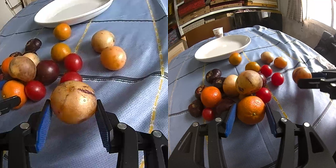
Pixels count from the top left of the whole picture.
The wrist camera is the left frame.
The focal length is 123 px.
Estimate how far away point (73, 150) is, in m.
0.116
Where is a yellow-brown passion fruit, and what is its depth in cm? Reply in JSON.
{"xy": [73, 102], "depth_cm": 10.4}
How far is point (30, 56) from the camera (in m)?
0.217
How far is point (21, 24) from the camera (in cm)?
47.2
